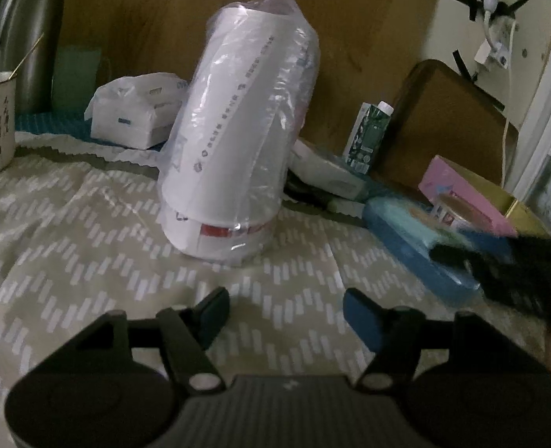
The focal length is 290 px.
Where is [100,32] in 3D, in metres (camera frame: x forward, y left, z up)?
(0.348, 0.299, 0.320)

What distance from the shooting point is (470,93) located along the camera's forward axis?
0.441m

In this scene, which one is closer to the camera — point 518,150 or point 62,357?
point 62,357

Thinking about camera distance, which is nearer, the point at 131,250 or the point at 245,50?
the point at 245,50

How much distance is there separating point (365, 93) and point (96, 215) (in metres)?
0.451

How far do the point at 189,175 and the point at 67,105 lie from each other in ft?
1.144

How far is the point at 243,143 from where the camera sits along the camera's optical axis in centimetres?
15.0

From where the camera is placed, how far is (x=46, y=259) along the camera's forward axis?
0.132 meters

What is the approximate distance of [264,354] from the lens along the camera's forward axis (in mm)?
137

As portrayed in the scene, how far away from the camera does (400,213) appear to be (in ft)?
0.843

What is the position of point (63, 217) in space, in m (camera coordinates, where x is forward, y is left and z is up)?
(0.162, 0.145, 0.005)

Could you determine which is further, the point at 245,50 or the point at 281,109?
the point at 281,109

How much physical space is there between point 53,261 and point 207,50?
0.149 metres

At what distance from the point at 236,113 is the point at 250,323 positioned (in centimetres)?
11.0

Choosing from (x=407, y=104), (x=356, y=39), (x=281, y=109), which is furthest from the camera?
(x=407, y=104)

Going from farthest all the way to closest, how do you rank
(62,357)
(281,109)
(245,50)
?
(281,109) > (245,50) > (62,357)

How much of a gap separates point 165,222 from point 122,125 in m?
0.157

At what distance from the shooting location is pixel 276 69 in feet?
0.444

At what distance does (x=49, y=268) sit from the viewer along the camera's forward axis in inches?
5.04

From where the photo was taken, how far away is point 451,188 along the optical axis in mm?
382

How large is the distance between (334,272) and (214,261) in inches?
3.42

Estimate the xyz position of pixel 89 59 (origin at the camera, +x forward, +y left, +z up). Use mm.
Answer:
(316, 275, 240)

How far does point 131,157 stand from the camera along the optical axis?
257 mm
